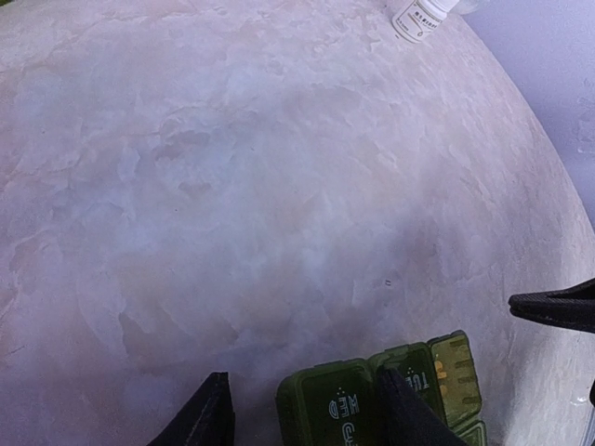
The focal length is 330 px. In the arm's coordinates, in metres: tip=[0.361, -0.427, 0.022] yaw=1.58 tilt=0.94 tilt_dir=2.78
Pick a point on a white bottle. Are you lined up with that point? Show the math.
White bottle: at (418, 19)
Spot straight below the gripper: (302, 385)
Error right in the image ≈ 0.108 m
Error up in the image ≈ 0.254 m
Image right, in the arm's axes = (cos(yaw), sin(yaw)) = (cos(1.58), sin(1.58)) = (-0.009, 1.000)
Image up, in the arm's axes = (-sin(yaw), cos(yaw)) = (-1.000, -0.009)
Move = error right · image right + error up · image up = 0.108 · (-0.009, 1.000) + 0.254 · (-1.000, -0.009) = (-0.255, 0.106) m
Goal = tip + move = (0.361, -0.427) + (-0.255, 0.106) = (0.106, -0.321) m
Length of the move = √((-0.255)² + 0.106²) = 0.276 m
Lined up (within 0.02 m)? 0.276 ≥ 0.02, so no
